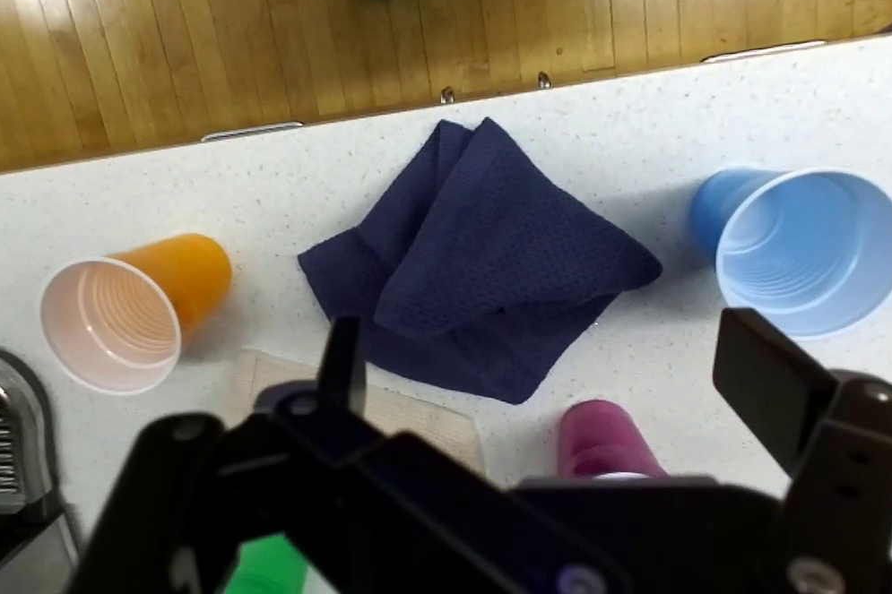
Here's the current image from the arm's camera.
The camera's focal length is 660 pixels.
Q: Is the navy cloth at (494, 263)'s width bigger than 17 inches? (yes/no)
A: no
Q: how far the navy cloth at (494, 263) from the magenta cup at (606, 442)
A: 5.7 inches
